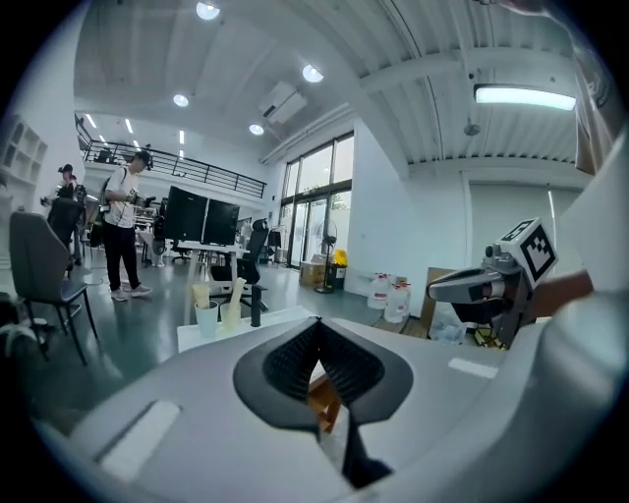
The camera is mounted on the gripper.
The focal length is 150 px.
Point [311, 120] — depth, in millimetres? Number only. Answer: 4086
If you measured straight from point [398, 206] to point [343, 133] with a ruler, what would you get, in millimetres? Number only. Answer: 3119
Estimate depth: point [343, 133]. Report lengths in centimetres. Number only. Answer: 381.9
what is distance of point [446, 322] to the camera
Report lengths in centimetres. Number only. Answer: 142.4
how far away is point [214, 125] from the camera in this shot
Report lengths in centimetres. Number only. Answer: 400.0
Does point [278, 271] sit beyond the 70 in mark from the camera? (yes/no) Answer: Yes.
